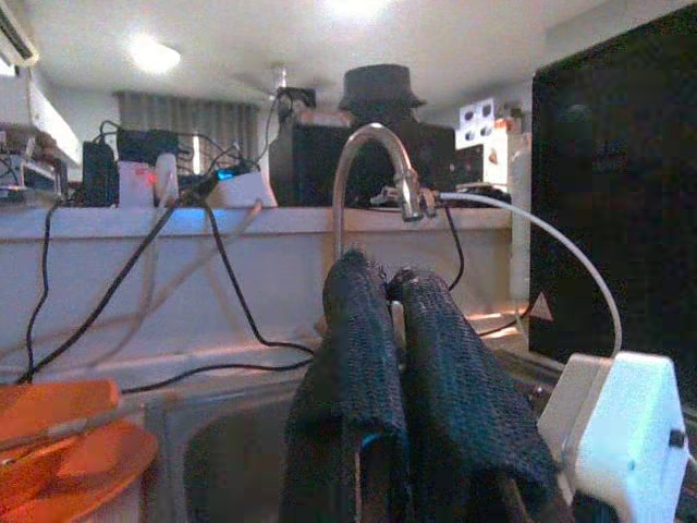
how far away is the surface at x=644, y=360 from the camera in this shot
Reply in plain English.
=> The distance from the camera to the surface at x=644, y=360 is 12.8cm.
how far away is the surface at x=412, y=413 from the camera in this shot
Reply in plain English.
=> The distance from the camera to the surface at x=412, y=413 is 6.6cm.
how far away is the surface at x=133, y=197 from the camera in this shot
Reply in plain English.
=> The distance from the camera to the surface at x=133, y=197 is 58.0cm.
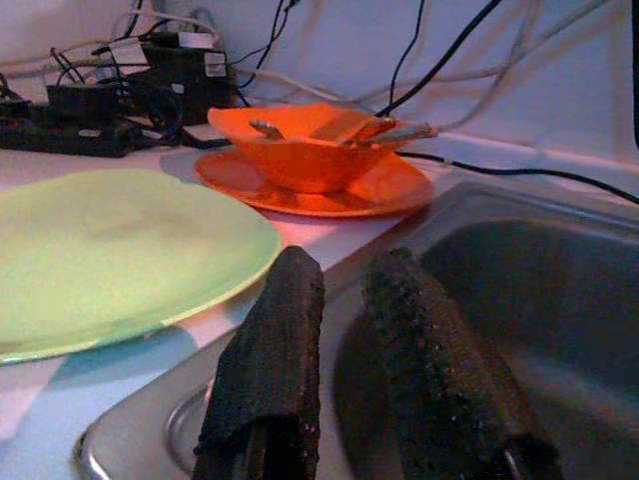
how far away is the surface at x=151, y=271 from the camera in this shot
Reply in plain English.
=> The distance from the camera to the surface at x=151, y=271 is 23.0cm.
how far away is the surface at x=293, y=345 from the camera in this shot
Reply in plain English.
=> The distance from the camera to the surface at x=293, y=345 is 6.5cm.
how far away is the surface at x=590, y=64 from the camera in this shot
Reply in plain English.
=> The distance from the camera to the surface at x=590, y=64 is 37.4cm.
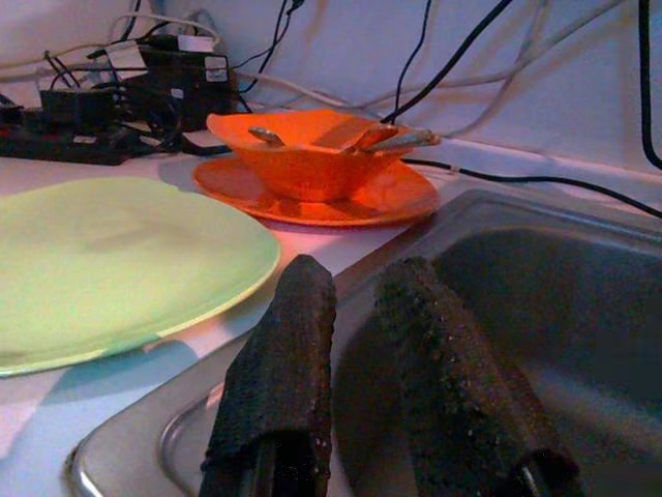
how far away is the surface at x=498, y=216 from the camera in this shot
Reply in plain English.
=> The distance from the camera to the surface at x=498, y=216 is 37.1cm.
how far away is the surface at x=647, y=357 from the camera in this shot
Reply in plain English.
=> The distance from the camera to the surface at x=647, y=357 is 34.4cm.
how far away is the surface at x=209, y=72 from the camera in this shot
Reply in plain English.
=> The distance from the camera to the surface at x=209, y=72 is 59.7cm.
